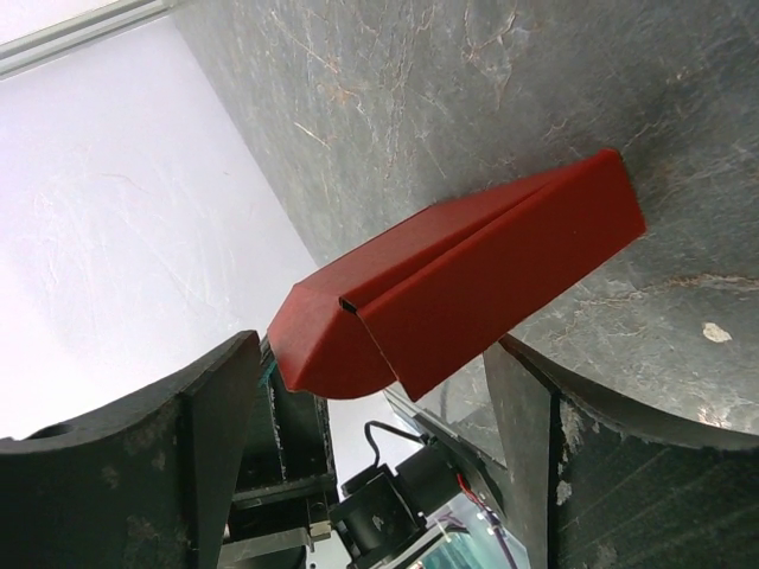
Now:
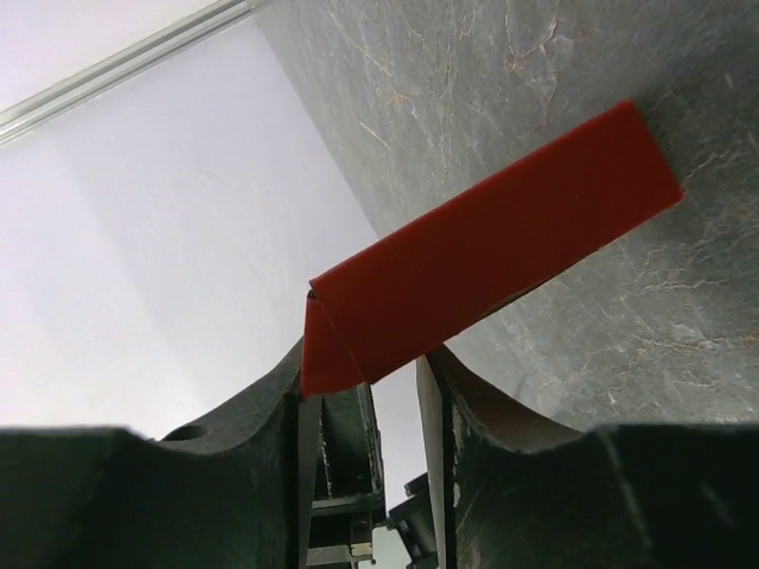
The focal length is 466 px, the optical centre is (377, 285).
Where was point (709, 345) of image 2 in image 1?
[639, 295]
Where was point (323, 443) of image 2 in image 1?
[276, 427]
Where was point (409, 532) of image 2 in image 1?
[348, 532]
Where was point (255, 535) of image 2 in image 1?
on the gripper
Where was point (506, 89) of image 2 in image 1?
[461, 79]
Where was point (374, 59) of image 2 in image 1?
[318, 57]
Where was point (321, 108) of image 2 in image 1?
[248, 111]
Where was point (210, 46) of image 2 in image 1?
[121, 44]
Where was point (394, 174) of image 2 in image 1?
[330, 174]
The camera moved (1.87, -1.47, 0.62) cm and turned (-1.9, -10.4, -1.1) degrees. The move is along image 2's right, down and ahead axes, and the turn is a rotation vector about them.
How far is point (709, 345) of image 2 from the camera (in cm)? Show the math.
Match in image 1: (639, 295)
Lens distortion: small
Corrected for the turn = (639, 295) rotated by (1.9, 10.4, 1.1) degrees = (764, 286)
Parallax in y = 286 - 345 = -59 px
Pixels from centre = 286 - 285 = 1 px
Depth = (focal length · move down - pixels from centre · move ahead) / parallax = (466 · (-1.47) - 1 · 0.62) / (-59) = (-685.02 - 0.62) / (-59) = -685.64 / (-59) = 11.6 cm
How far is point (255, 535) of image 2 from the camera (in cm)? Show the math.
Match in image 1: it moves with the camera, so can't triangulate
Depth ≈ 6.7 cm
